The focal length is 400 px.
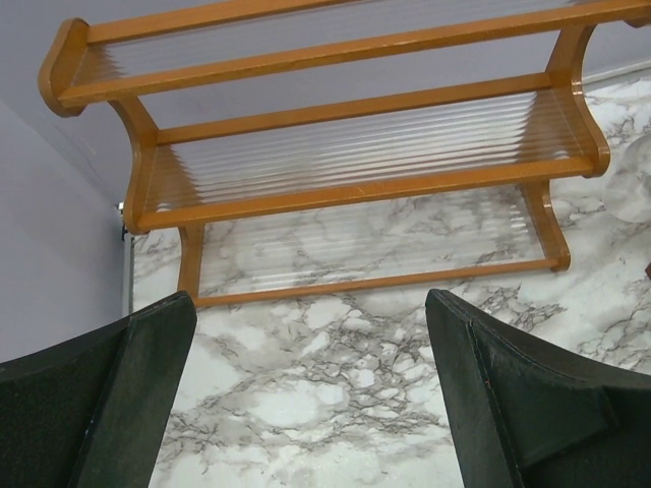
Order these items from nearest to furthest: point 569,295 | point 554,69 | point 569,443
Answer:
point 569,443, point 554,69, point 569,295

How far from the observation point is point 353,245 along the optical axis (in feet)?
1.842

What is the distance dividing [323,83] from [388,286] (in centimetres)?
29.0

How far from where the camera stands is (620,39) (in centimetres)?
61.9

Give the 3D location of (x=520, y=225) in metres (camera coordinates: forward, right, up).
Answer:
(0.542, 0.261, 0.033)

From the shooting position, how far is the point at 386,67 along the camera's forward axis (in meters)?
0.552

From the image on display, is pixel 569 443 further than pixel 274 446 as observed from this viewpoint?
No

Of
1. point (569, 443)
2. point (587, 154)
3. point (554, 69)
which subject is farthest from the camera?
point (554, 69)

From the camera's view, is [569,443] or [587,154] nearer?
[569,443]

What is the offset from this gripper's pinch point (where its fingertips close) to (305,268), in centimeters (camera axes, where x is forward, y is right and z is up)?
(40.4, -2.5, -0.9)

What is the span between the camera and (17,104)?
491 mm

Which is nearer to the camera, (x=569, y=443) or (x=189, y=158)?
(x=569, y=443)

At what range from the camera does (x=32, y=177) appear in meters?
0.493

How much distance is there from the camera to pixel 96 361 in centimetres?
8.6

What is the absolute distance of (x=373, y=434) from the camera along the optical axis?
442mm

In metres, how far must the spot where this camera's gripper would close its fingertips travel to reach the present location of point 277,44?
0.305

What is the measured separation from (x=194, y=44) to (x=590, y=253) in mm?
522

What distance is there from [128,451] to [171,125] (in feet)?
1.622

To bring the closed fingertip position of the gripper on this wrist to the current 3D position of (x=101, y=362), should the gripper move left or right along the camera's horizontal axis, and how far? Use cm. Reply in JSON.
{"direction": "left", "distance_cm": 4.3}

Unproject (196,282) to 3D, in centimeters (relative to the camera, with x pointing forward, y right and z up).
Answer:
(55.8, -18.6, -4.6)

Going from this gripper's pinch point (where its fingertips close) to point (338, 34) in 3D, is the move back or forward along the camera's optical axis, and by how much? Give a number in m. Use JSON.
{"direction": "forward", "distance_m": 0.214}

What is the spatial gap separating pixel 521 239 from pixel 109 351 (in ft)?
1.767

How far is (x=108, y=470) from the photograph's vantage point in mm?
90

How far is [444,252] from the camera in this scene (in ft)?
1.764

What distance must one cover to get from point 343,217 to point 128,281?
0.332 metres

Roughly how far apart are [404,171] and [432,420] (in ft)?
0.905

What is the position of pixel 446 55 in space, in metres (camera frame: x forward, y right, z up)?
(0.571, 0.169, 0.280)
